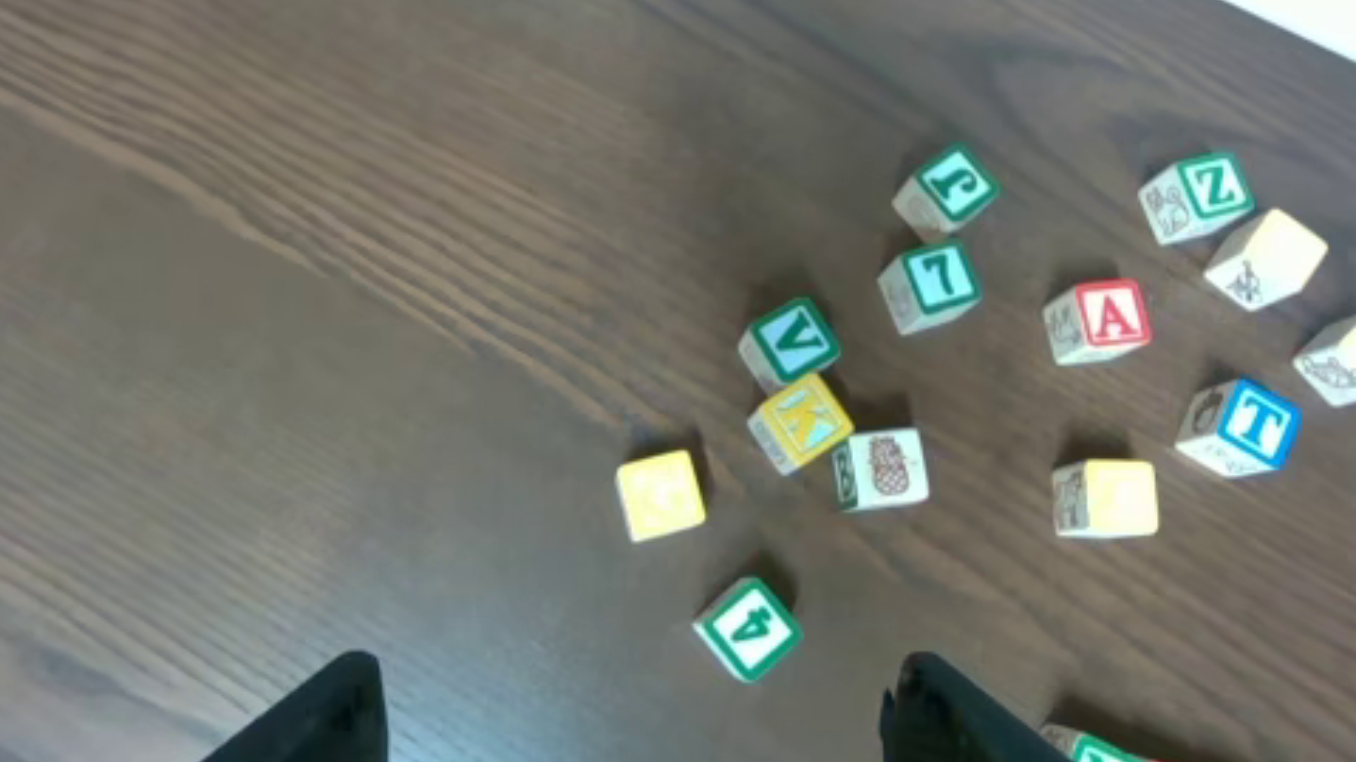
the yellow cube seen at (658, 480) width, estimated (cm) ... 3
the yellow cube seen at (658, 480) distance from viewpoint (cm) ... 37
